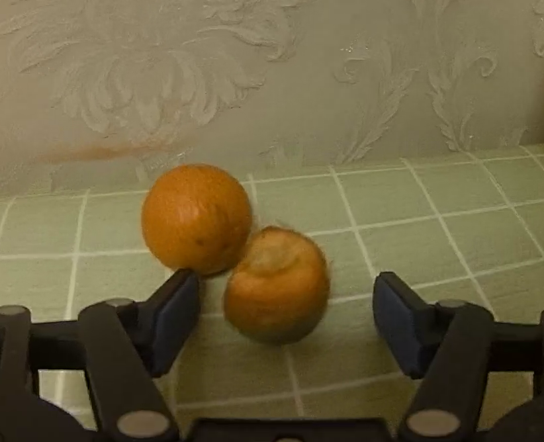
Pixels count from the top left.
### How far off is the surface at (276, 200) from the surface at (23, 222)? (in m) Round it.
0.11 m

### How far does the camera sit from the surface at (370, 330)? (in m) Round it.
0.16 m

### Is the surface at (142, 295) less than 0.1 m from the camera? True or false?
False

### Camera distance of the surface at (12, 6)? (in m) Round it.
0.17 m

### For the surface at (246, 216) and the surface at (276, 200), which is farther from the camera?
The surface at (276, 200)

